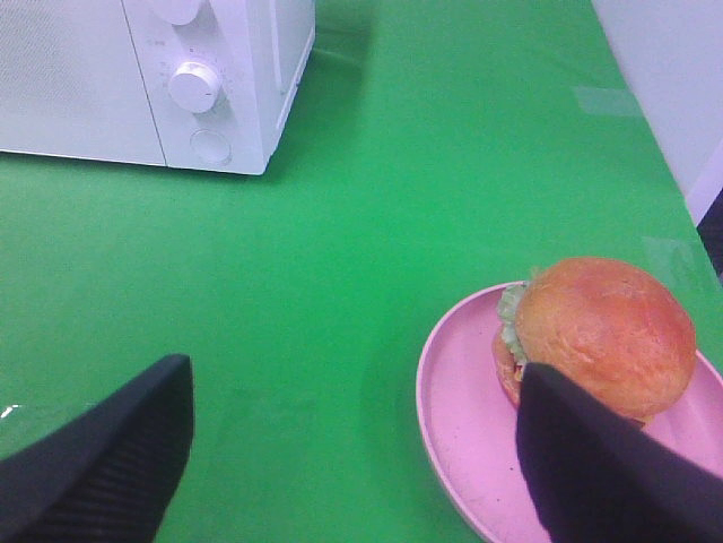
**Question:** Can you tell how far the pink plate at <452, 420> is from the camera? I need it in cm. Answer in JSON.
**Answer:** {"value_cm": 36.7}

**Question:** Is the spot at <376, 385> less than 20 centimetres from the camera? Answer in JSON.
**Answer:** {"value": false}

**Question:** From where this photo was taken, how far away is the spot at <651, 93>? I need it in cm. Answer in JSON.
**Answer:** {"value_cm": 63.3}

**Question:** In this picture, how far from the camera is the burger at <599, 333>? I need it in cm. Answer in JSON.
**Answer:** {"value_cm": 30.4}

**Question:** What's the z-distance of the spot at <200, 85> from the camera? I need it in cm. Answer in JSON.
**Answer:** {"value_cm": 44.0}

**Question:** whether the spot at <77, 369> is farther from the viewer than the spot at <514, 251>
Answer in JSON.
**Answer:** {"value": false}

